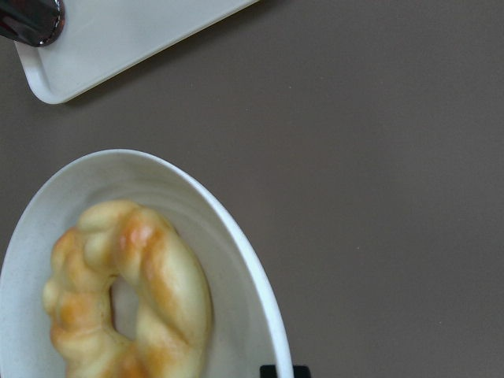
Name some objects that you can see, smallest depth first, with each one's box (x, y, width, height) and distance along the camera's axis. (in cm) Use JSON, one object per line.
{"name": "braided bread ring", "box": [43, 200, 168, 178], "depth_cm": 17.8}
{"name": "white tray", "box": [15, 0, 243, 104], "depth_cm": 36.1}

